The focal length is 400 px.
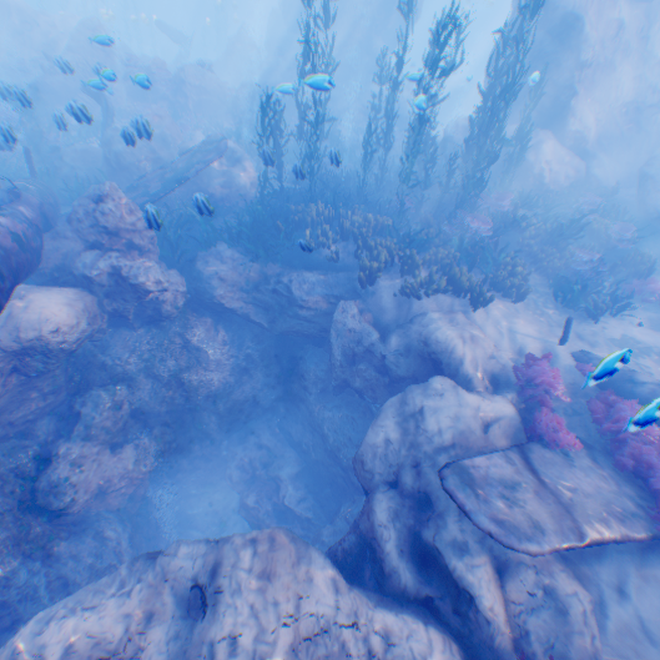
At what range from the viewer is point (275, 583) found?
235 inches

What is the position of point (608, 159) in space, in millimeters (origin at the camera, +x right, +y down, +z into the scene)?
(13472, -8205, 19646)

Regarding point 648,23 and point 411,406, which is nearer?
point 411,406

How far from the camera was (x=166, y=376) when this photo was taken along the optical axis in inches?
449

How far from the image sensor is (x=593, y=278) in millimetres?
13788

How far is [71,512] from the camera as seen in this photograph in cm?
902

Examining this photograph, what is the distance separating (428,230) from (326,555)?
10487 millimetres

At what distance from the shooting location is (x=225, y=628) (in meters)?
5.50

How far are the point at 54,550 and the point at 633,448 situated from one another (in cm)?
1231

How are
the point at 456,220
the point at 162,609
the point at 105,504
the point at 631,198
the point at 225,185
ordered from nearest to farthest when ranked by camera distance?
the point at 162,609 < the point at 105,504 < the point at 456,220 < the point at 225,185 < the point at 631,198

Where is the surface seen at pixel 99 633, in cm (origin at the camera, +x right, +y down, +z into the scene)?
(-332, 437, 555)

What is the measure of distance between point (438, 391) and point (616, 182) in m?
16.2

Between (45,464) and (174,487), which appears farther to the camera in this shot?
(174,487)

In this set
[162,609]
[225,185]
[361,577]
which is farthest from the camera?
[225,185]

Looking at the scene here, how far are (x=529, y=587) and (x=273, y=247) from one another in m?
10.7

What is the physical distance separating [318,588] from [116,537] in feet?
21.4

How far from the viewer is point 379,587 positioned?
696 cm

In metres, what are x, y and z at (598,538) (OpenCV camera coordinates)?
(4.04, 3.15, 5.83)

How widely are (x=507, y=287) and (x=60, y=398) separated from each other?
12.8 meters

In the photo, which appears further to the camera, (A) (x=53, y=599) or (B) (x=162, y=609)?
(A) (x=53, y=599)

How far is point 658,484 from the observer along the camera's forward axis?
22.9 feet

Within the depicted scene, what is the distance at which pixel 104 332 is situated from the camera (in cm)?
1029

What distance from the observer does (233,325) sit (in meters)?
12.6
